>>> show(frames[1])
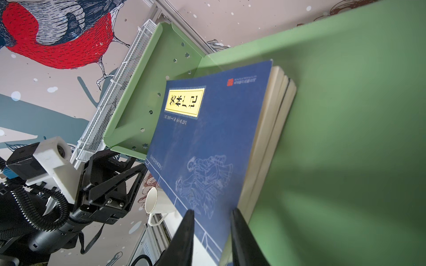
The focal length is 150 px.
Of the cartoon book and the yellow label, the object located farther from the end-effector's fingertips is the yellow label.
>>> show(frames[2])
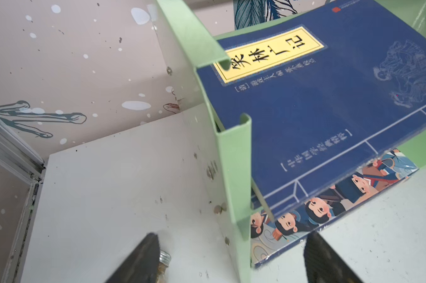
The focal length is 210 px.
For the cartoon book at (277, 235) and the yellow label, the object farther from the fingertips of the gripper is the cartoon book.
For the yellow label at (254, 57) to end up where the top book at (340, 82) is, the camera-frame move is 6 cm to the right, 2 cm down and 2 cm back.
